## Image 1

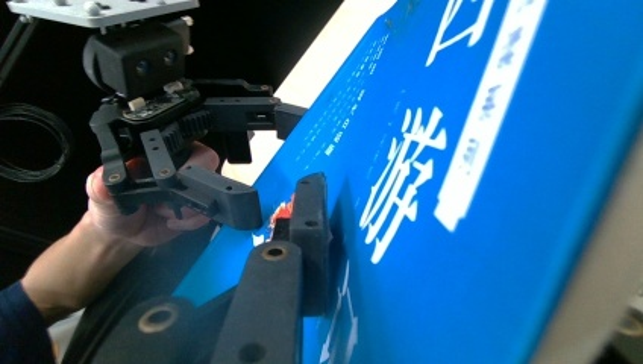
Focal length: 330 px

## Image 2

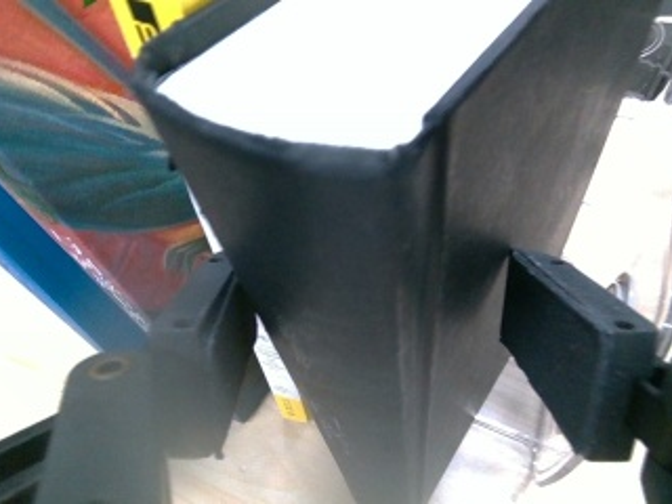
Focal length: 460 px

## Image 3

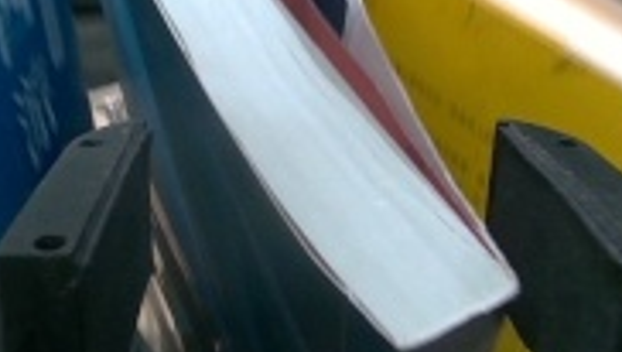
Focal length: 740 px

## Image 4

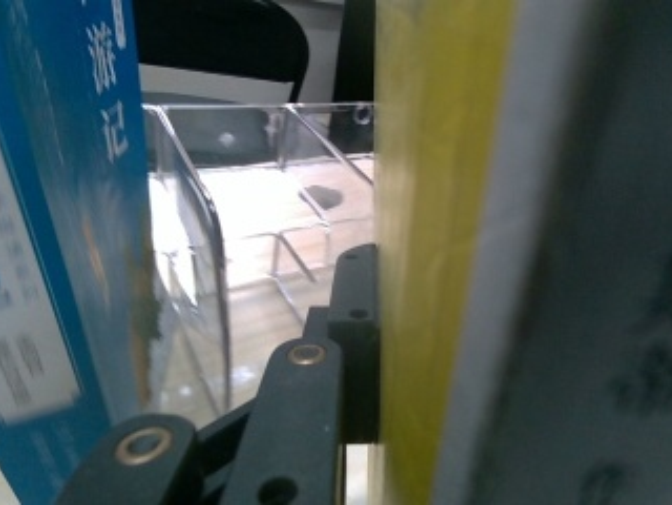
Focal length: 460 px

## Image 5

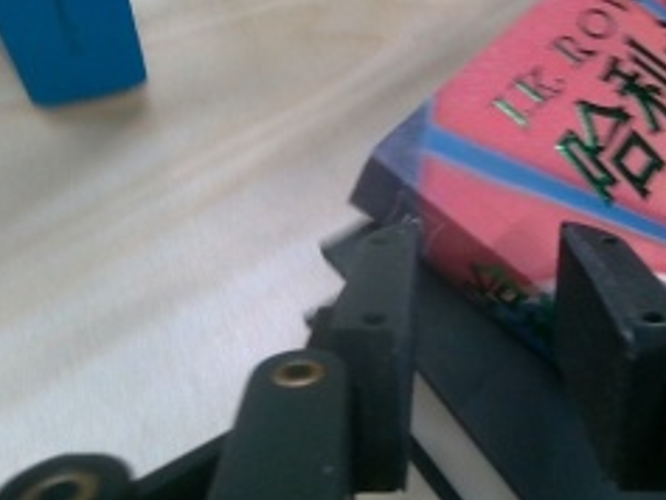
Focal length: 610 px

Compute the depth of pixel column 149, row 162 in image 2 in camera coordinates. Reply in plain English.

Its depth is about 13.2 centimetres.

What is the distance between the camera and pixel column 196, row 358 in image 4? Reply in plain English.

It's 30.3 centimetres away.

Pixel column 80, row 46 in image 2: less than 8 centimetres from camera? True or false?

False

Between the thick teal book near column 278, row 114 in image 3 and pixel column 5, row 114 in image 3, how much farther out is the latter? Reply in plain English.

7.1 centimetres behind.

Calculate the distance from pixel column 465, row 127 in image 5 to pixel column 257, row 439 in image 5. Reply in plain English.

Somewhere around 7.0 centimetres.

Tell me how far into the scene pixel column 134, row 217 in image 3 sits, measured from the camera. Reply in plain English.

The camera is 9.0 centimetres from pixel column 134, row 217 in image 3.

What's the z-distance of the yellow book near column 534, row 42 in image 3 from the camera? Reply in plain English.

The yellow book near column 534, row 42 in image 3 sits about 15.8 centimetres away.

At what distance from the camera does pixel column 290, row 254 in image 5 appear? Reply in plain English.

Pixel column 290, row 254 in image 5 sits about 16.2 centimetres away.

